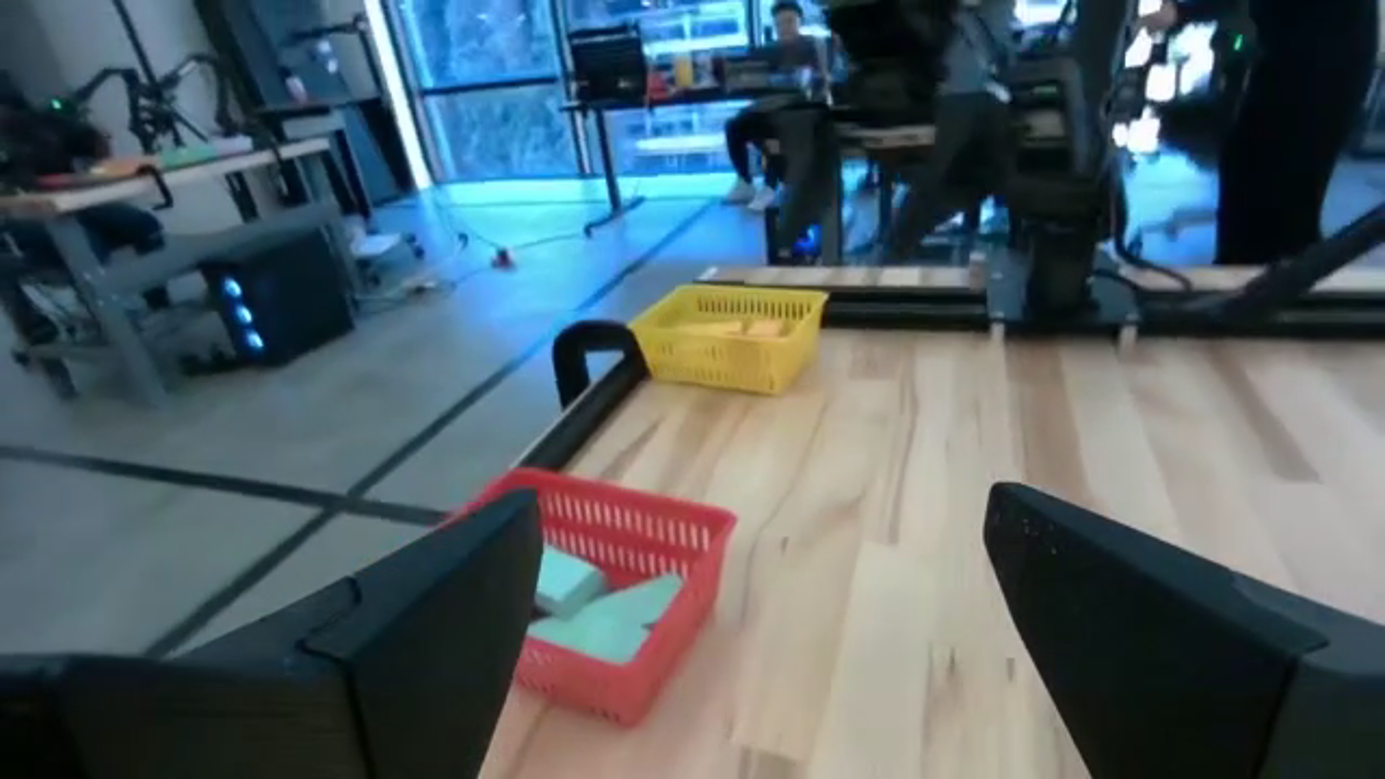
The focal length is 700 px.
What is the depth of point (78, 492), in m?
2.227
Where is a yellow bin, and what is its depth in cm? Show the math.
Pixel: (726, 368)
Endpoints: (632, 334), (816, 343)
Size in the image = sqrt((816 - 632)^2 + (343 - 334)^2) = 184 px
Actual size: about 16.3 cm
Depth = focal length * actual size / size in the image = 700 * 16.3 / 184 = 62.0 cm
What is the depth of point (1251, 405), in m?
0.507
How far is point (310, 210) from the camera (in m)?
3.237
